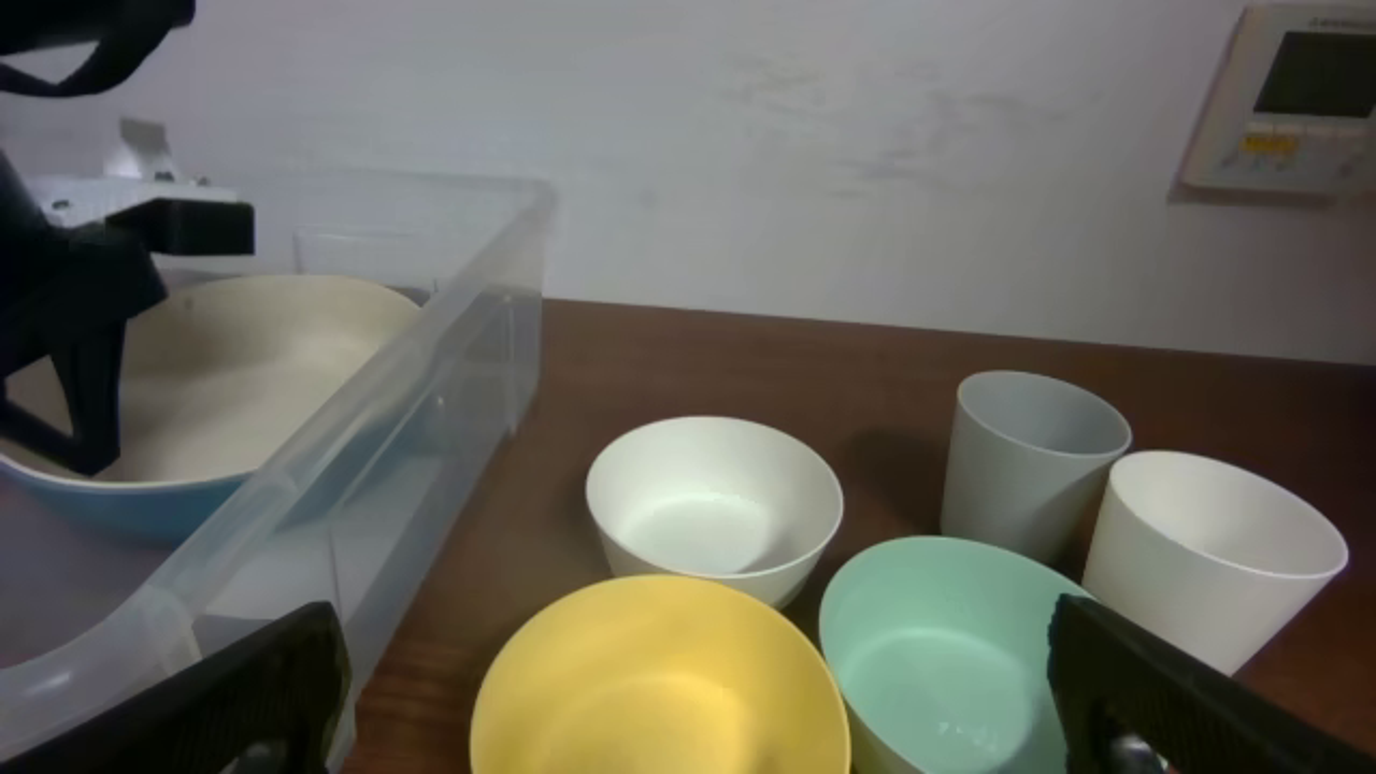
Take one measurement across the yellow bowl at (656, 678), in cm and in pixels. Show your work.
True span ≈ 11.6 cm
Opposite edges: (486, 675), (828, 675)
Span in pixels = 828 − 486 = 342 px
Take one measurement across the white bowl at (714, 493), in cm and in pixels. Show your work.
True span ≈ 11.7 cm
Opposite edges: (587, 479), (836, 528)
Span in pixels = √((836 − 587)² + (528 − 479)²) = 254 px
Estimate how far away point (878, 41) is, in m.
0.508
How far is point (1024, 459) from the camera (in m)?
0.302
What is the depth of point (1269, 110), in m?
0.497
